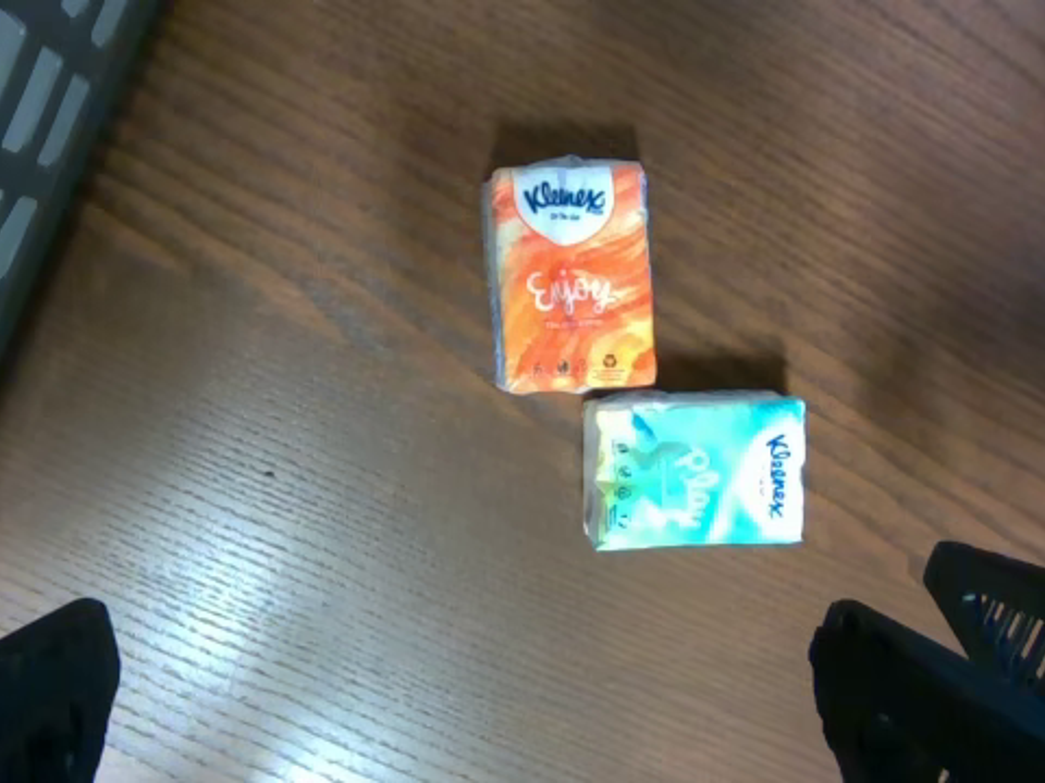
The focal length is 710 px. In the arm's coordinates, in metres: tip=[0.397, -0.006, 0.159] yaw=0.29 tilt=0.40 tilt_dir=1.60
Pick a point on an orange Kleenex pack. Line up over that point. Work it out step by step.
Orange Kleenex pack: pixel (567, 205)
Where the gripper would land: (406, 454)
Gap right in the picture ≈ 0.050 m
Gap up in the picture ≈ 0.085 m
Picture right, in the arm's axes = (cos(yaw), sin(yaw)) = (cos(0.29), sin(0.29)) = (0.958, 0.286)
Picture up, in the arm's axes = (-sin(yaw), cos(yaw)) = (-0.286, 0.958)
Move = gap right × picture right + gap up × picture up = 0.050 × (0.958, 0.286) + 0.085 × (-0.286, 0.958) = (0.024, 0.096) m
Goal = tip + move = (0.397, -0.006) + (0.024, 0.096) = (0.421, 0.090) m
Length of the move = √(0.024² + 0.096²) = 0.099 m
Already lined up (within 0.02 m)? 0.099 ≥ 0.02, so no
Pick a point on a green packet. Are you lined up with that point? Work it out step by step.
Green packet: pixel (693, 455)
Where the gripper would land: (406, 454)
Gap right in the picture ≈ 0.095 m
Gap up in the picture ≈ 0.004 m
Picture right, in the arm's axes = (cos(yaw), sin(yaw)) = (cos(0.29), sin(0.29)) = (0.958, 0.286)
Picture up, in the arm's axes = (-sin(yaw), cos(yaw)) = (-0.286, 0.958)
Move = gap right × picture right + gap up × picture up = 0.095 × (0.958, 0.286) + 0.004 × (-0.286, 0.958) = (0.090, 0.031) m
Goal = tip + move = (0.397, -0.006) + (0.090, 0.031) = (0.487, 0.025) m
Length of the move = √(0.090² + 0.031²) = 0.095 m
Lined up (within 0.02 m)? 0.095 ≥ 0.02, so no
